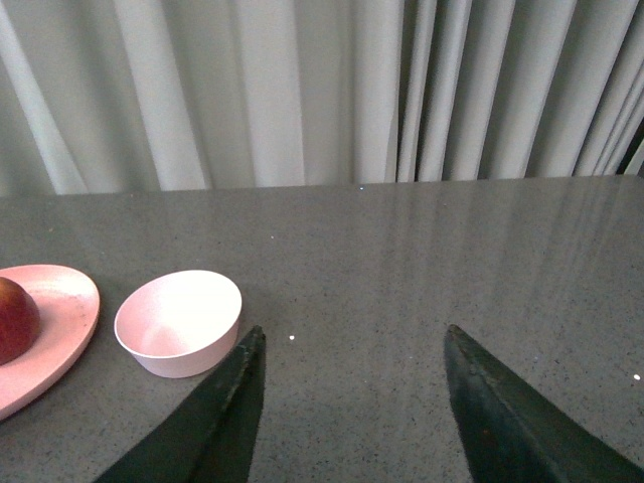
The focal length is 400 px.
> What's the camera's distance to pixel (x=408, y=308)? Round it. Reply in plain English.
Somewhere near 0.45 m.
> Distance from pixel (x=422, y=196) to pixel (x=243, y=342)? Round it. Reply in plain English.
Roughly 0.64 m in a straight line.
> Say which is more distant from the camera: pixel (x=243, y=342) or pixel (x=182, y=297). Reply in plain English.
Pixel (x=182, y=297), I'd say.
> Need depth of pixel (x=215, y=204) from the camera. Round it. Reply in plain English.
I'd estimate 0.67 m.
